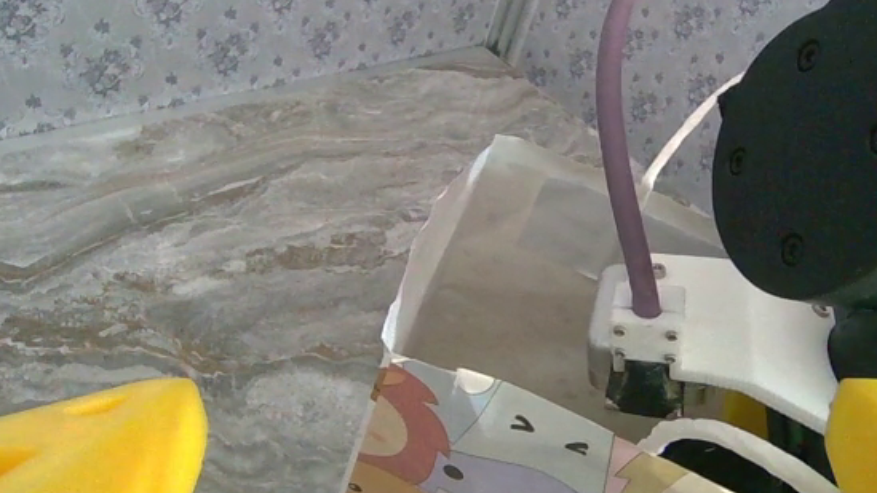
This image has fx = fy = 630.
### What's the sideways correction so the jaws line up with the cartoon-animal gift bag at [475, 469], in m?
left: 0.010

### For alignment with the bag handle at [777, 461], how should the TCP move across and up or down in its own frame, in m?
right: 0.069 / down: 0.066

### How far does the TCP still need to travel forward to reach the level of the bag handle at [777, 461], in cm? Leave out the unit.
4.7

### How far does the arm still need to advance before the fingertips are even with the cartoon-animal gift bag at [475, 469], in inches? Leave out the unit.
2.0

